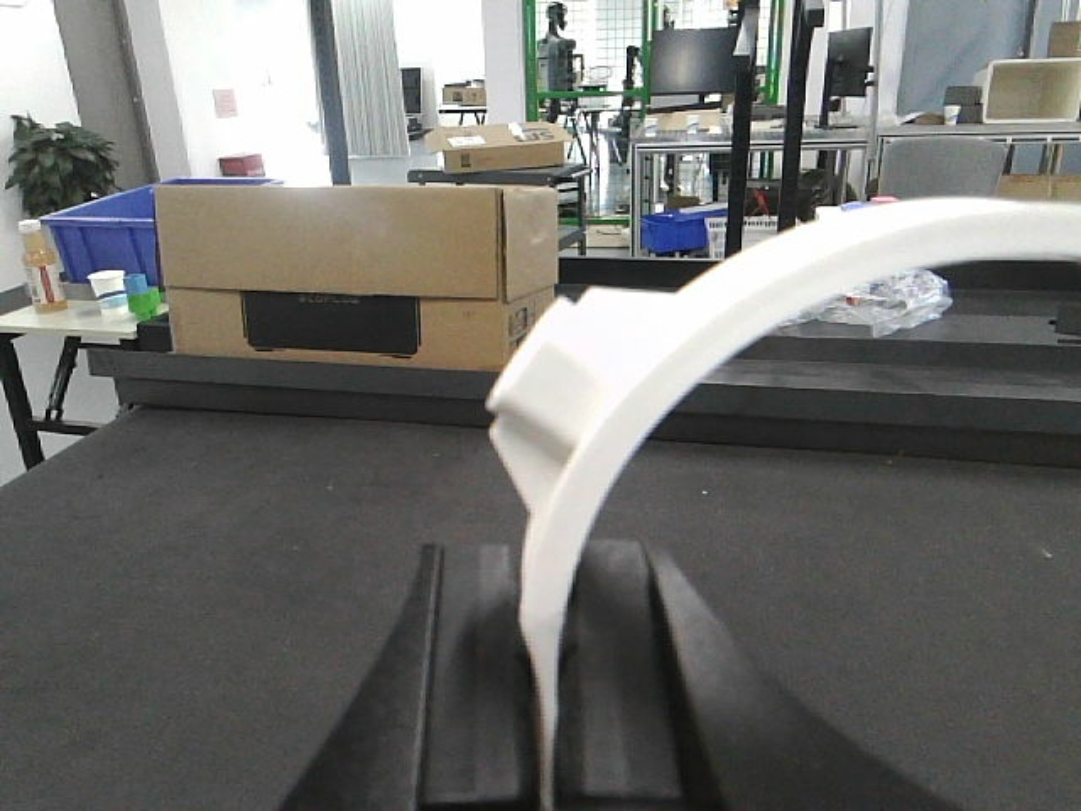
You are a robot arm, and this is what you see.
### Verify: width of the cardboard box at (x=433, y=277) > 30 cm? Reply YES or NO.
NO

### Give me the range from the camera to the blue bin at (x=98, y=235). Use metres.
I'd say 1.676 m.

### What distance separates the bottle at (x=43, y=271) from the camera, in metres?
The bottle at (x=43, y=271) sits about 1.682 m away.

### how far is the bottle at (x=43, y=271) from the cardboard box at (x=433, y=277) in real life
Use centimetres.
approx 111.6 cm

